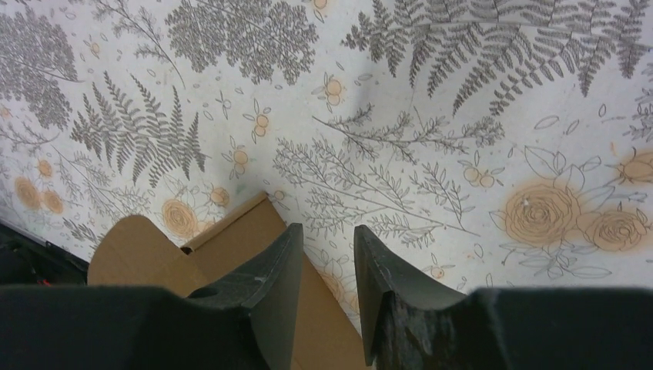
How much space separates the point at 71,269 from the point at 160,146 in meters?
0.222

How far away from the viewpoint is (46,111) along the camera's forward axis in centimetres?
32.2

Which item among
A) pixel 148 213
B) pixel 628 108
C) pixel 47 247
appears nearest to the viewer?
pixel 628 108

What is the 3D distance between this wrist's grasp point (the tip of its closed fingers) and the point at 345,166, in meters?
0.095

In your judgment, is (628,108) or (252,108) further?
(252,108)

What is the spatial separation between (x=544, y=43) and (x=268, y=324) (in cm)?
19.8

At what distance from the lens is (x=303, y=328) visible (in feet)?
0.734

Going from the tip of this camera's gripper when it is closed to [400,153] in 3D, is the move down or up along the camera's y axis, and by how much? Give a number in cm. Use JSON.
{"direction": "up", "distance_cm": 4.2}

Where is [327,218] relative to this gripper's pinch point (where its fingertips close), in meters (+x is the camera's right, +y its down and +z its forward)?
(-0.001, 0.005, 0.107)

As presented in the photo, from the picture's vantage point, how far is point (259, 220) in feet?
0.793

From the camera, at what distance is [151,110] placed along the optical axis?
0.279 m

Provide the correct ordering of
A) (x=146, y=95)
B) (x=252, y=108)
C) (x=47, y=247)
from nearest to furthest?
1. (x=252, y=108)
2. (x=146, y=95)
3. (x=47, y=247)

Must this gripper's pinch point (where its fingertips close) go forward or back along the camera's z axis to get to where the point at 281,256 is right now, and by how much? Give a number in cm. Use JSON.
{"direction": "back", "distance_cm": 4.8}

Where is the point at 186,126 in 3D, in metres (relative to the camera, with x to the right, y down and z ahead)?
(-0.117, -0.051, 0.272)

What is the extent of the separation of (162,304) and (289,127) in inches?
8.53

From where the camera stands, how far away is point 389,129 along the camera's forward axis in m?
0.219

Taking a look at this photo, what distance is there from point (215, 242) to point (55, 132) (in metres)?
0.255

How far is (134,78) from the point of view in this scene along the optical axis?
0.274 m

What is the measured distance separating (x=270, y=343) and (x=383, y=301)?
0.086ft

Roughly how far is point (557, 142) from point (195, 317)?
21.4 centimetres

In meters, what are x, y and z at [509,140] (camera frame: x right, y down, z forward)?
(0.107, -0.029, 0.198)

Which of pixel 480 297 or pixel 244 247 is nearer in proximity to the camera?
pixel 480 297

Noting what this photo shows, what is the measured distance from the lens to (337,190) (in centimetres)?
24.6

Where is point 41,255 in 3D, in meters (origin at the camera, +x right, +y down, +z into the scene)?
(-0.341, 0.079, 0.390)

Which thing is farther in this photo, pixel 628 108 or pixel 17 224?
pixel 17 224

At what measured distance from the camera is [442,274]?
0.241 meters

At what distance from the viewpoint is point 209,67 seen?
248 mm
